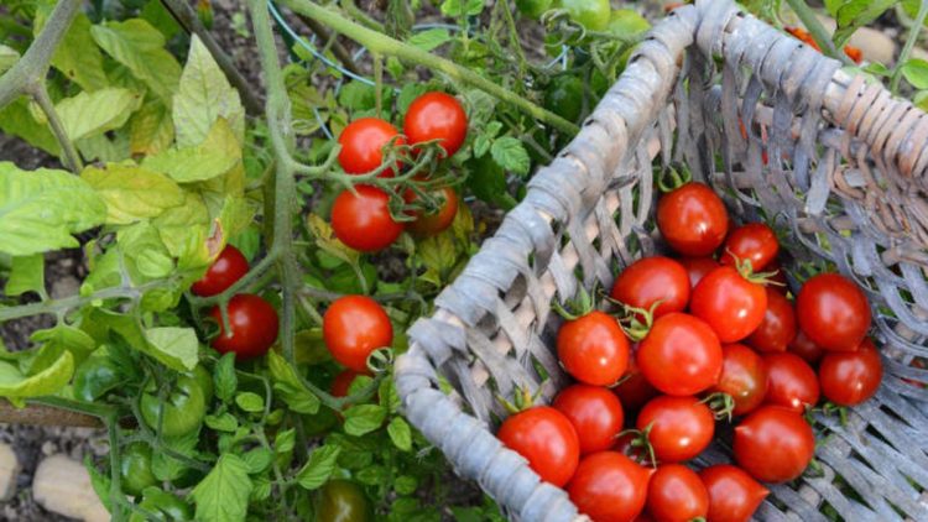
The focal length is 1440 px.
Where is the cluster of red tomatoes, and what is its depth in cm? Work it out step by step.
Location: (368, 157)
Edges: (350, 246), (443, 93)
Size in the image = √((443 - 350)² + (246 - 93)²) = 179 px
Real size ≈ 8.2 cm
Depth = focal length × real size / size in the image = 1440 × 8.2 / 179 = 66.0 cm
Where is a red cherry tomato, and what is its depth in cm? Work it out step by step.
Location: (681, 355)
Edges: (646, 337), (718, 376)
Size in the image = √((718 - 646)² + (376 - 337)²) = 82 px
Real size ≈ 3.6 cm
Depth = focal length × real size / size in the image = 1440 × 3.6 / 82 = 63.2 cm
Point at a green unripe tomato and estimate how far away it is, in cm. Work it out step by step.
Location: (175, 407)
Edges: (142, 416), (204, 398)
Size in the image = √((204 - 142)² + (416 - 398)²) = 65 px
Real size ≈ 2.8 cm
Depth = focal length × real size / size in the image = 1440 × 2.8 / 65 = 62.0 cm
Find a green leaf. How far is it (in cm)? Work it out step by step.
Location: (204, 99)
Edges: (197, 37), (206, 136)
Size in the image = √((206 - 197)² + (136 - 37)²) = 99 px
Real size ≈ 4.6 cm
Depth = focal length × real size / size in the image = 1440 × 4.6 / 99 = 66.9 cm
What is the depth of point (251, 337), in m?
0.67
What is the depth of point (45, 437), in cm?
86.7
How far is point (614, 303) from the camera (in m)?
0.67
